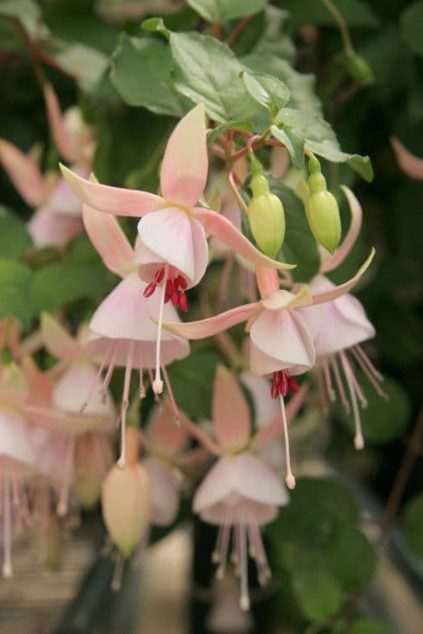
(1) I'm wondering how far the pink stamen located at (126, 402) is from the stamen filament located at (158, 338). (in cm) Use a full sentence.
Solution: The distance of the stamen filament located at (158, 338) from the pink stamen located at (126, 402) is about 2.8 cm.
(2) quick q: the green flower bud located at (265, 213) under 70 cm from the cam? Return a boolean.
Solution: True
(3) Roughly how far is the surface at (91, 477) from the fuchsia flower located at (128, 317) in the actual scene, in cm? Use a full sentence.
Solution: The distance from the surface at (91, 477) to the fuchsia flower located at (128, 317) is 12.5 cm.
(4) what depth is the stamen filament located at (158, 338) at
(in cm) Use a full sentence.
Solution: The z-distance from the camera to the stamen filament located at (158, 338) is 30.5 cm.
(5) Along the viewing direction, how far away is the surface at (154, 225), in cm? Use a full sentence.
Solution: By my estimate, the surface at (154, 225) is 29.9 cm from the camera.
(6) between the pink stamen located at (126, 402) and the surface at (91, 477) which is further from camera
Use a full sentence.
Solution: Checking the pink stamen located at (126, 402) against the surface at (91, 477), the farther from the camera turns out to be the surface at (91, 477).
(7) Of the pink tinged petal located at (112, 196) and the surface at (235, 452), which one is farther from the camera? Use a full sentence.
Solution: Seen from the camera, of the surface at (235, 452) and the pink tinged petal located at (112, 196) the further one is the surface at (235, 452).
